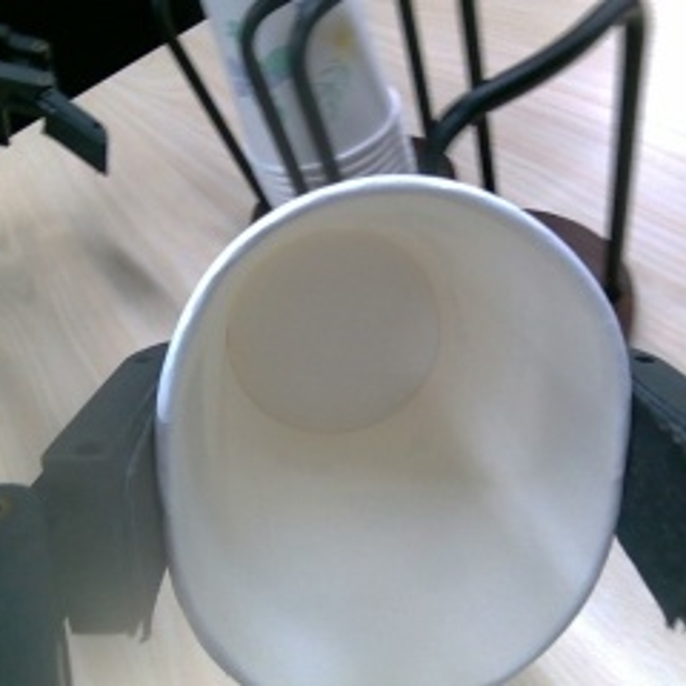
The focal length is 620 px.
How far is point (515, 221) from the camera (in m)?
0.08
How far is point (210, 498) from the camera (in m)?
0.09
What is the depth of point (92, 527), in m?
0.07
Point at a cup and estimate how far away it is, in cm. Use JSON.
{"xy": [387, 441], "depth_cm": 13.3}
